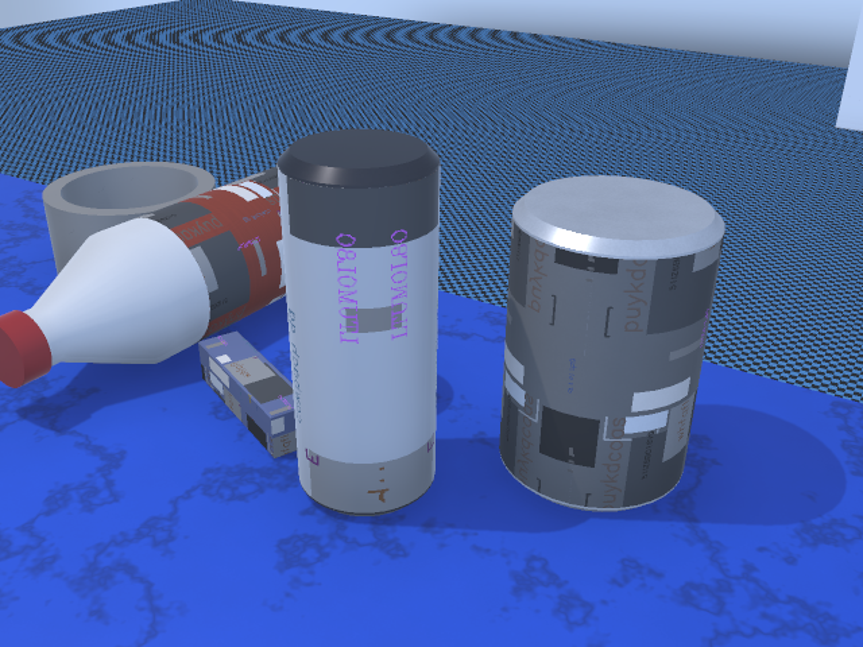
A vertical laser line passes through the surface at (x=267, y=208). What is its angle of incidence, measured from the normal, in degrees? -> 38
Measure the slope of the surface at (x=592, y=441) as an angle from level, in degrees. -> 90
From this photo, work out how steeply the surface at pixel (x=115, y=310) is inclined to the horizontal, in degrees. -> 69
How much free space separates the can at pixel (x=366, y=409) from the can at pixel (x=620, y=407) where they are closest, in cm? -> 2.7
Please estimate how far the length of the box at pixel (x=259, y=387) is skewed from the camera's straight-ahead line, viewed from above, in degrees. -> 35
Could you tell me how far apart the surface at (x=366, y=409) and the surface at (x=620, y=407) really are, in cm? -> 8.8
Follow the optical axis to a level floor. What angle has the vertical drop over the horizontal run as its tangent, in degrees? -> 27
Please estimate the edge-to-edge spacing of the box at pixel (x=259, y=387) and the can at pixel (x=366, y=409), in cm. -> 0.6
